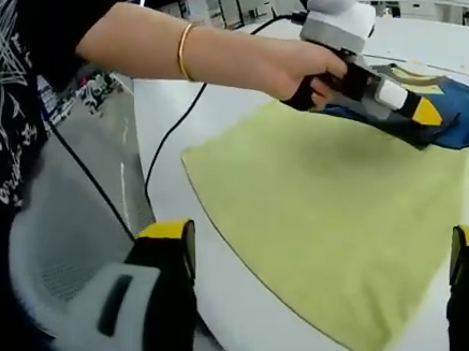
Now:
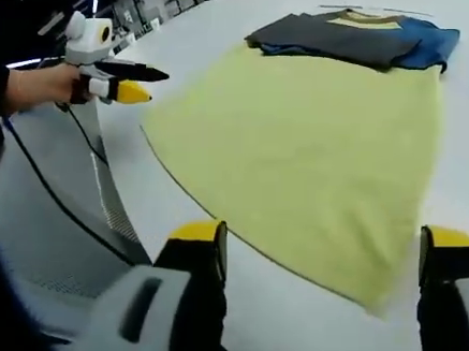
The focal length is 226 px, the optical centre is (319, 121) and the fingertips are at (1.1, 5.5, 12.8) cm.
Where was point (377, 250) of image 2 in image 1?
[383, 321]
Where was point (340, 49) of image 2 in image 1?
[382, 118]
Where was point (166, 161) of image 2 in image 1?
[204, 200]
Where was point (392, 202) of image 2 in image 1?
[404, 284]
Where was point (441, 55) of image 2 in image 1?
out of view
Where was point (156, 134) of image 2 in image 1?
[195, 172]
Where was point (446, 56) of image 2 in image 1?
out of view
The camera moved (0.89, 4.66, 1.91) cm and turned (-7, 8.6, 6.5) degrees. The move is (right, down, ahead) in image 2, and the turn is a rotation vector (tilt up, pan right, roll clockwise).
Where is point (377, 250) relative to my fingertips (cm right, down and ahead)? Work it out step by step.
Same point in image 1: (383, 321)
Lens distortion: too large to triangulate
Depth by eye: about 11.1 cm
Right of the camera: about 3.3 cm
Down from the camera: about 7.4 cm
From the fingertips = (right, down, depth) - fingertips = (3.3, 7.4, 11.1) - (1.1, 5.5, 12.8) = (2.2, 1.9, -1.7) cm
Would closing now pinch that exact spot? no
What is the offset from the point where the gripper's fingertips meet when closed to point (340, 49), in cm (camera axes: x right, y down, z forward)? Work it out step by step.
Same point in image 1: (382, 118)
Lens distortion: small
With the camera's turn undone = (382, 118) rotated by (7, -8.6, -6.5) degrees = (345, 86)
Parallax in y = 86 - 49 = 37 px
Pixels from centre = 86 - 121 = -35 px
Depth = (focal length * move down - pixels from centre * move ahead) / parallax = (226 * 4.66 - (-35) * 1.91) / 37 = (1053.16 - (-66.85)) / 37 = 1120.01 / 37 = 30.3 cm
Right of the camera: about 3.0 cm
Down from the camera: about -9.9 cm
From the fingertips = (right, down, depth) - fingertips = (3.0, -9.9, 30.3) - (1.1, 5.5, 12.8) = (1.9, -15.4, 17.5) cm
Would closing now pinch that exact spot? no
